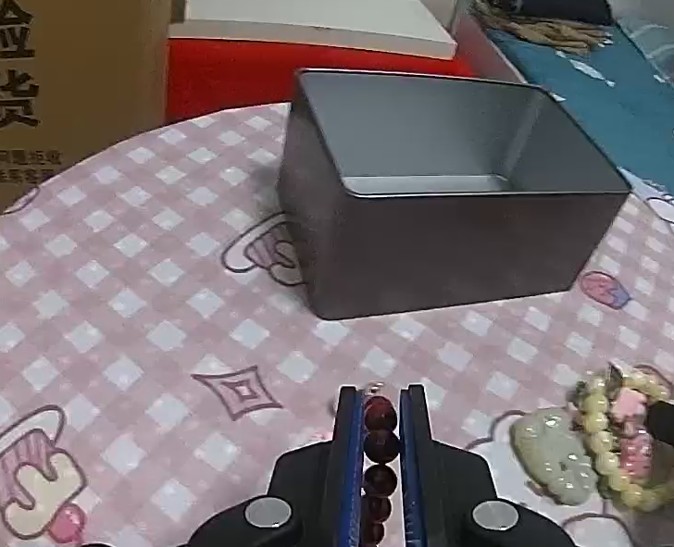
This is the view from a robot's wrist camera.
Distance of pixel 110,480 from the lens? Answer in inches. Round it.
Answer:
About 7 in.
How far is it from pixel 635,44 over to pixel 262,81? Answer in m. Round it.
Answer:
1.20 m
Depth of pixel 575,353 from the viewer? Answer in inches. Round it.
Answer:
Pixel 575,353 sits about 10 in away.
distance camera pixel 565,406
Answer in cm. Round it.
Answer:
Its depth is about 23 cm.
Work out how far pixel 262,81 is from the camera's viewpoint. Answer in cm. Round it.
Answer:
Roughly 123 cm from the viewpoint.
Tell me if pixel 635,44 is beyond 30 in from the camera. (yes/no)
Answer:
Yes
